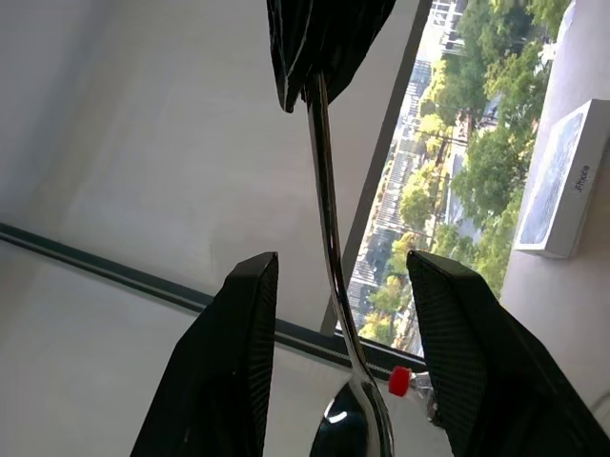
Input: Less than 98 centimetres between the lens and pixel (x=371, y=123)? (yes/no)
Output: yes
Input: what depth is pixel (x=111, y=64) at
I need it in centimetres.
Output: Pixel (x=111, y=64) has a depth from the camera of 78.2 centimetres.
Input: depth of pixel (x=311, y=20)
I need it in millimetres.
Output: Relative to the camera, pixel (x=311, y=20) sits at a depth of 94 millimetres.
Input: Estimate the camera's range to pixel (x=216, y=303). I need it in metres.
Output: From the viewpoint of this photo, pixel (x=216, y=303) is 0.076 metres away.
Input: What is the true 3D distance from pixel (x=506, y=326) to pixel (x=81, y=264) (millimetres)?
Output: The estimated distance from pixel (x=81, y=264) to pixel (x=506, y=326) is 832 millimetres.
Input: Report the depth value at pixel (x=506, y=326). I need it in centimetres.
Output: Along the camera's viewing axis, pixel (x=506, y=326) is 6.8 centimetres out.
